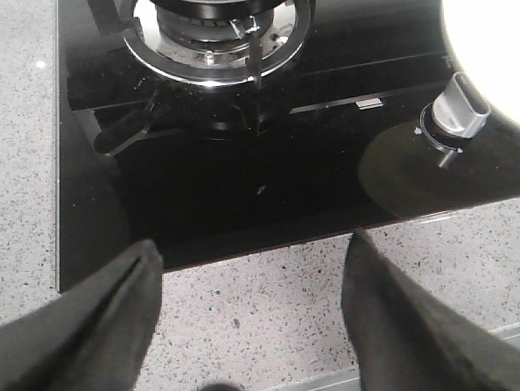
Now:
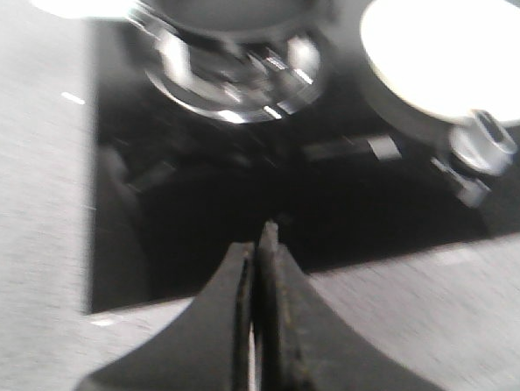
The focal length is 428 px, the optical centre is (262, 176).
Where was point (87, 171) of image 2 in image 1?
[57, 141]
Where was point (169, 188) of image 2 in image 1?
[142, 157]
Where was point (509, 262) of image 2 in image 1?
[482, 225]
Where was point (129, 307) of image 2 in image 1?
hidden
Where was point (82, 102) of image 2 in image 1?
[50, 67]
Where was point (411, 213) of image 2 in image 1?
[387, 178]
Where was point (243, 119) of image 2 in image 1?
[217, 82]
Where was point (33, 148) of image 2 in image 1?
[0, 118]
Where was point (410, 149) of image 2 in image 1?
[388, 113]
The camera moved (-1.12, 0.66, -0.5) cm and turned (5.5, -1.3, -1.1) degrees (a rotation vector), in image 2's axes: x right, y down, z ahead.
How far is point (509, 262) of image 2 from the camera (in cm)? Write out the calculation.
In image 1: (482, 225)
Lens distortion: small
Without the rotation = (482, 225) rotated by (-5.5, 1.3, 1.1) degrees = (497, 273)
Parallax in x = 497 − 509 = -12 px
Pixels from centre = 497 − 262 = 235 px
Depth = (focal length × move right − pixels from centre × move ahead) ÷ parallax = (428 × (-1.12) − 235 × (-0.5)) ÷ (-12) = (-479.36 − (-117.5)) ÷ (-12) = -361.86 ÷ (-12) = 30.2 cm
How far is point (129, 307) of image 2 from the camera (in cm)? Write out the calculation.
In image 1: hidden, so can't triangulate
Depth by eye ≈ 28.8 cm
